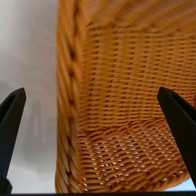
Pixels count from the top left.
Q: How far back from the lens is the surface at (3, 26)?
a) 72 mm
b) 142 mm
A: b)
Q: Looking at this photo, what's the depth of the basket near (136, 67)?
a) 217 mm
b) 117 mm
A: a)
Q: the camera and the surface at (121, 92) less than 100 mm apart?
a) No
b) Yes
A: a)
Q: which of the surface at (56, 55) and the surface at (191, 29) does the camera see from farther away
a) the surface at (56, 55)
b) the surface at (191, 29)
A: b)
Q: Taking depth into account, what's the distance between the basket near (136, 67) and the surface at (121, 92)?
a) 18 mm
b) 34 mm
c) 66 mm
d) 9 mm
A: b)
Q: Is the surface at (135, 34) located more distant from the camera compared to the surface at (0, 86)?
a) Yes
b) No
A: a)
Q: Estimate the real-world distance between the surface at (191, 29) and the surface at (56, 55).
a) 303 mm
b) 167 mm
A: b)
